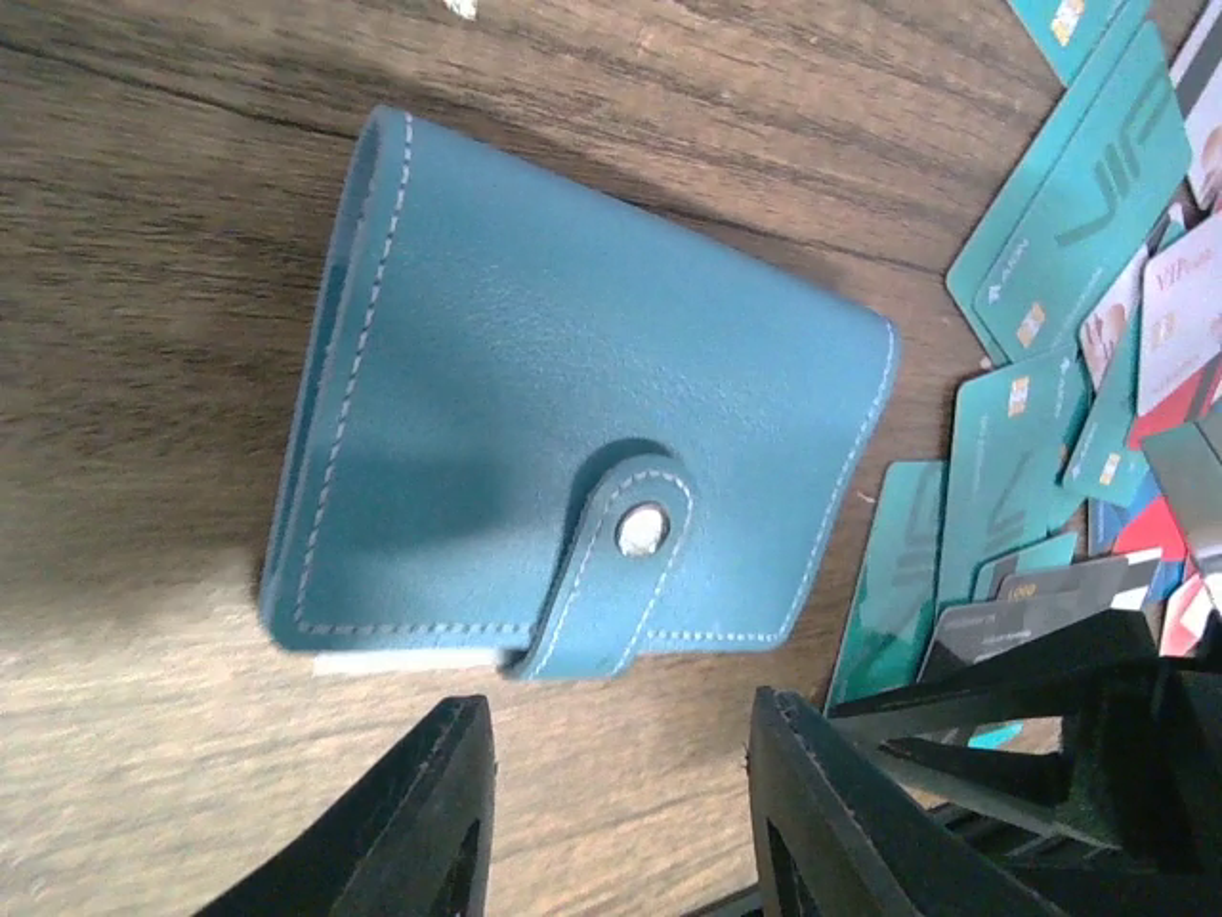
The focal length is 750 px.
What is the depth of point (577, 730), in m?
0.161
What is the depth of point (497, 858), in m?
0.161
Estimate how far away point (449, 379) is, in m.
0.100
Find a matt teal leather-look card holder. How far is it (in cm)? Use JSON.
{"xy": [583, 428], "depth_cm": 11.4}
